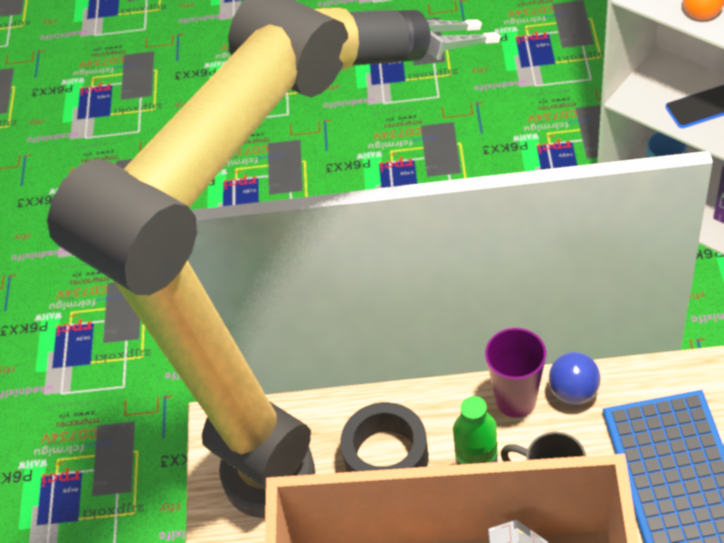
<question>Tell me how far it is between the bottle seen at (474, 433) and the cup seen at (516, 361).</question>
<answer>0.2 m</answer>
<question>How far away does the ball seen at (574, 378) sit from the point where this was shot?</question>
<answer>1.6 m</answer>
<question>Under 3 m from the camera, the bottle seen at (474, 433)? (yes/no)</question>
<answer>Yes</answer>
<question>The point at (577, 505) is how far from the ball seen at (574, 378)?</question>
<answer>0.2 m</answer>
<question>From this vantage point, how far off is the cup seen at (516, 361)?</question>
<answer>1.7 m</answer>
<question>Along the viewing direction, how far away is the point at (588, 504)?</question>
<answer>1.5 m</answer>
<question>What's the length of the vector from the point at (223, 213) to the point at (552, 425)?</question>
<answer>0.5 m</answer>
